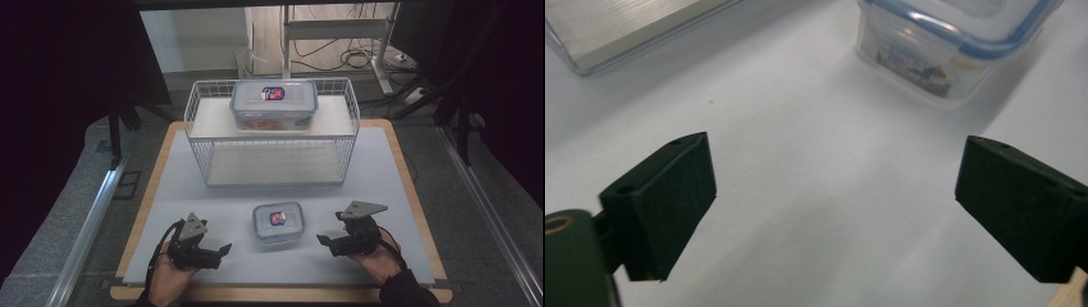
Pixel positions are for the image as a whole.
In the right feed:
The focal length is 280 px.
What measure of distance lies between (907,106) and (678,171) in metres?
0.140

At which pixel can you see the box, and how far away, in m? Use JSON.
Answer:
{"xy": [948, 51], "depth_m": 0.137}

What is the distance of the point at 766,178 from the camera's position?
0.148 metres

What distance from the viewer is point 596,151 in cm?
15.4

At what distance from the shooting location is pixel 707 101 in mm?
173

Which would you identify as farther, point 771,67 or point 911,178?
point 771,67

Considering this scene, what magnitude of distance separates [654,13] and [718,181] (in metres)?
0.139

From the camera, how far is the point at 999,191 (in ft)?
0.257

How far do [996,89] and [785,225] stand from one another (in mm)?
161

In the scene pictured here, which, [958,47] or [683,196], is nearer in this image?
[683,196]

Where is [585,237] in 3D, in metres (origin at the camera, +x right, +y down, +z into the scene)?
(-0.047, 0.017, 0.056)

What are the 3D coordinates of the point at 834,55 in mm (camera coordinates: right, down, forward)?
(13, -69, 195)

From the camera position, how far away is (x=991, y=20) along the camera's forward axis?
0.440ft

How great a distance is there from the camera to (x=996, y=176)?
79 mm

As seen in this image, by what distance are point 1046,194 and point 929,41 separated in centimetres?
10.1

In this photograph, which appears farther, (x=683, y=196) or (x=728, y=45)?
(x=728, y=45)

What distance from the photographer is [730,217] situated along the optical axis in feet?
0.451

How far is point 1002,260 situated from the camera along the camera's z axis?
12.9 cm
